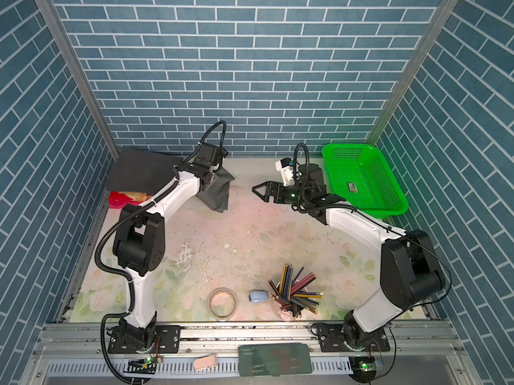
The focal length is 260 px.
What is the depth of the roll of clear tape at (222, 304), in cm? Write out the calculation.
Edge pixels: (208, 304), (237, 304)
Actual size: about 9.1 cm
Apparent size = 237 - 208 = 29 px
Distance from the camera = focal length * actual size / apparent size = 260 * 9.1 / 29 = 81.6 cm
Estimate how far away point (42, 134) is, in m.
0.771
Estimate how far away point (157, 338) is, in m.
0.744
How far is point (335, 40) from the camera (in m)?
0.858
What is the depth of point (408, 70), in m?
0.927
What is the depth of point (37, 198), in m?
0.743
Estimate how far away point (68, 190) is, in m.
0.894
